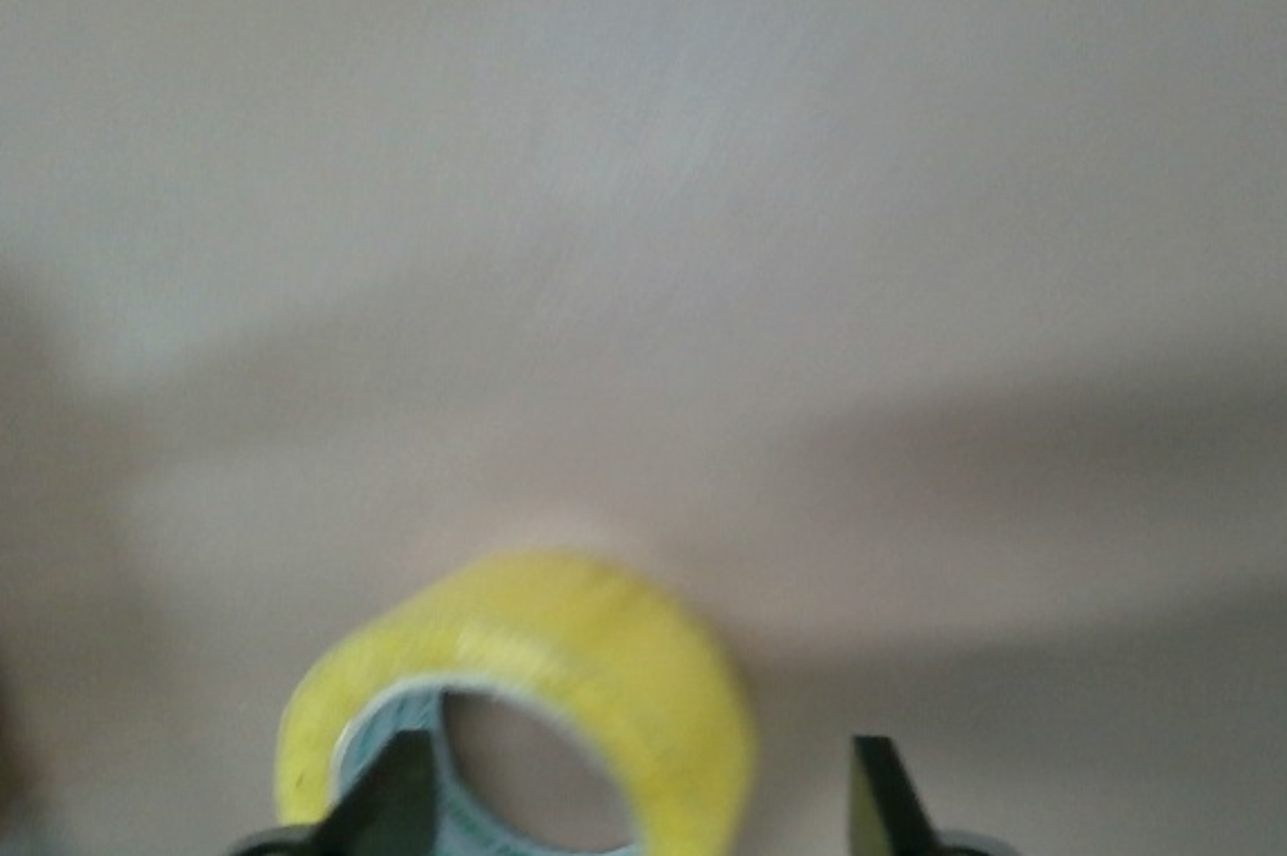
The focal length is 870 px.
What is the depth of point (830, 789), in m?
0.232
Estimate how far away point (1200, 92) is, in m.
0.182
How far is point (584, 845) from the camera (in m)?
0.253
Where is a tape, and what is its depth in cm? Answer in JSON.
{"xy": [563, 635], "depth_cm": 19.3}
